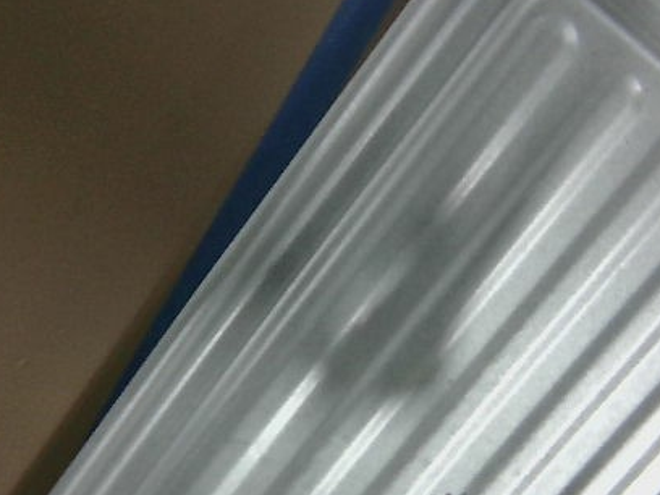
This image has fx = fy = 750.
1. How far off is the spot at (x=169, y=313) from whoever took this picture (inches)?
7.5in
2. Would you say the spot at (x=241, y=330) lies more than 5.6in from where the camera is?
Yes
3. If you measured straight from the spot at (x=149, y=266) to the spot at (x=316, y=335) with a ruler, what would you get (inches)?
1.7in
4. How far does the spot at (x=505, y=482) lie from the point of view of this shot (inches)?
7.4in
